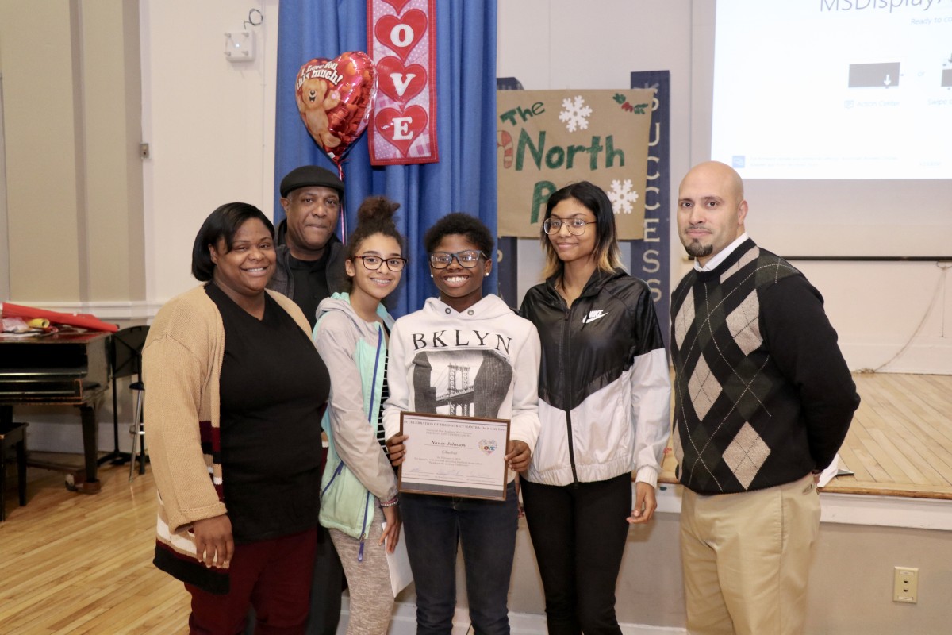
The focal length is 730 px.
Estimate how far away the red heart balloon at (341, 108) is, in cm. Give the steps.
Opposite edges: (336, 57), (336, 165)
Physical span ≈ 34.3 cm
Apparent span = 165 - 57 = 108 px
Depth = focal length * physical span / apparent span = 730 * 34.3 / 108 = 231.8 cm
